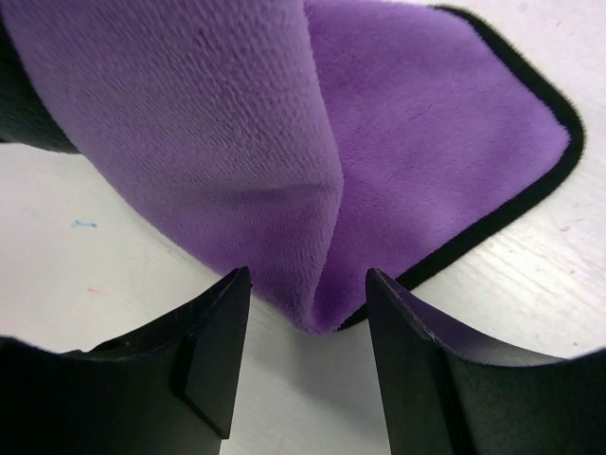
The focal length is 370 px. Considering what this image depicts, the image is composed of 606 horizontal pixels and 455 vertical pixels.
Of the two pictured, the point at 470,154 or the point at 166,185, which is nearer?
the point at 166,185

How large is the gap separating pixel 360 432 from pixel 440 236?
99 millimetres

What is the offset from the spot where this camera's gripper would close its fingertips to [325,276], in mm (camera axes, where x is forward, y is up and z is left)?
(29, -3, -8)

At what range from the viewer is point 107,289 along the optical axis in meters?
0.20

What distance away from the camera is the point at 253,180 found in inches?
4.89

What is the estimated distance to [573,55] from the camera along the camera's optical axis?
0.17 m

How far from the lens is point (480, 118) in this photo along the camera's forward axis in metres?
0.17

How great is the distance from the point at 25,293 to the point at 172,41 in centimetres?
20.1

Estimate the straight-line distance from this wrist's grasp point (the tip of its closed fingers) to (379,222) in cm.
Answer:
4.9

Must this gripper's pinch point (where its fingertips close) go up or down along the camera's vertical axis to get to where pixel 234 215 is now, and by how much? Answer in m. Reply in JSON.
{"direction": "up", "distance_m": 0.025}

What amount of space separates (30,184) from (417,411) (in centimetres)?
23.9

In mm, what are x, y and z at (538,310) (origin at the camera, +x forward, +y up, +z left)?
(163, -34, -101)

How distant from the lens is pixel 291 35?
8.4cm

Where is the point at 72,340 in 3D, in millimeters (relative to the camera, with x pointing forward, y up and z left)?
(204, -59, 132)

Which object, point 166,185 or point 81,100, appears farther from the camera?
point 166,185

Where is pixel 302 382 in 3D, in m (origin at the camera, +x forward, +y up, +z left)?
(0.180, -0.072, 0.004)

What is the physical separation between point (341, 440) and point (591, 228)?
0.15m

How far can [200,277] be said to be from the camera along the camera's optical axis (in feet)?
0.63

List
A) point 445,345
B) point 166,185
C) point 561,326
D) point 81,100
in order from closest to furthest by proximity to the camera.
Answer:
point 445,345
point 81,100
point 166,185
point 561,326

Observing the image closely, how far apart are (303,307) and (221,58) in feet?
0.36

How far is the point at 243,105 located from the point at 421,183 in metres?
0.11

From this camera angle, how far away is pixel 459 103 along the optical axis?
17.4 centimetres

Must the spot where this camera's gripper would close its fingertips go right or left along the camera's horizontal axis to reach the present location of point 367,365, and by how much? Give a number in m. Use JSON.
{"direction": "right", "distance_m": 0.028}

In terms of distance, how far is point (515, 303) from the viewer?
0.540 ft

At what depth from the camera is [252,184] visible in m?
0.13

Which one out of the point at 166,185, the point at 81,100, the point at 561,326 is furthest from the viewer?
the point at 561,326

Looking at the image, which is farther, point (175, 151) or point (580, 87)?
point (580, 87)
